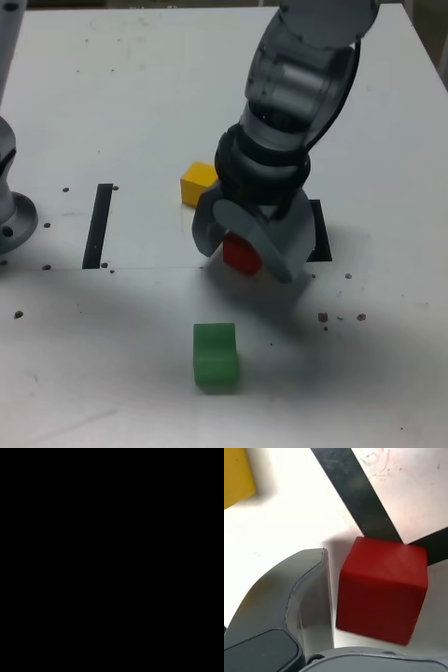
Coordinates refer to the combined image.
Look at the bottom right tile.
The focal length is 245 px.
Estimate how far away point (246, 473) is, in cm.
13.8
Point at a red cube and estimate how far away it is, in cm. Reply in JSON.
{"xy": [382, 588], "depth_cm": 10.7}
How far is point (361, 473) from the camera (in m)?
0.126
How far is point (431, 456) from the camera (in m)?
0.113
